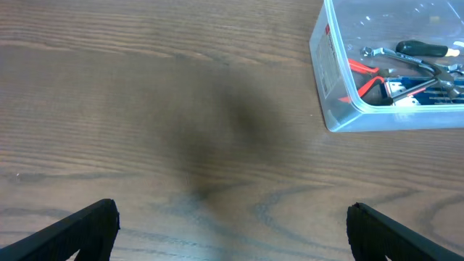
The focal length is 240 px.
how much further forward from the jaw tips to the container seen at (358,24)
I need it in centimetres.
approx. 36.9 centimetres

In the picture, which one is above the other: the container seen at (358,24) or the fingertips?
the container seen at (358,24)

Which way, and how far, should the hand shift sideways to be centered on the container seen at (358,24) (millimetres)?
right by 214 millimetres

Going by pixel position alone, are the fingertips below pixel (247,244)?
no

